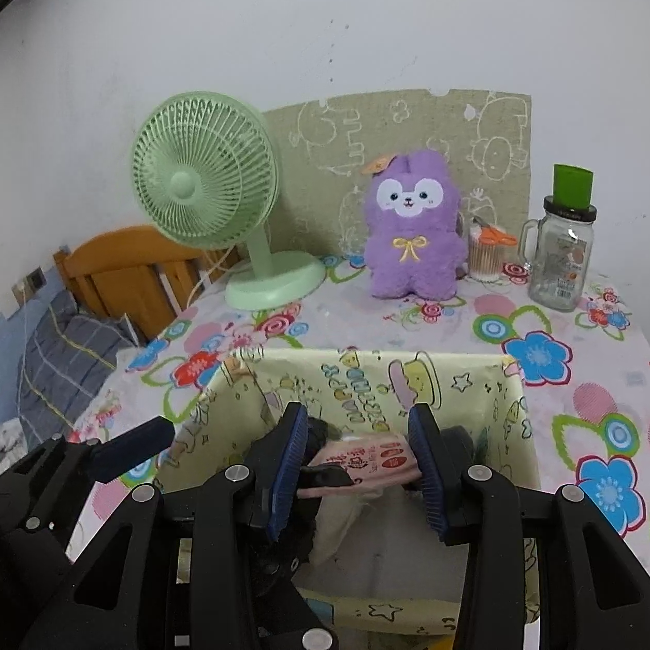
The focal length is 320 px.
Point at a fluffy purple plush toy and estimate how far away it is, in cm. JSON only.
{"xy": [414, 233], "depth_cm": 38.9}
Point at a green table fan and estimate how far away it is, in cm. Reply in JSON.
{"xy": [204, 179], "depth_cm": 30.2}
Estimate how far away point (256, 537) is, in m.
0.064
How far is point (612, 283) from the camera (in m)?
0.399
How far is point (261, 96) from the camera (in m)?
0.418
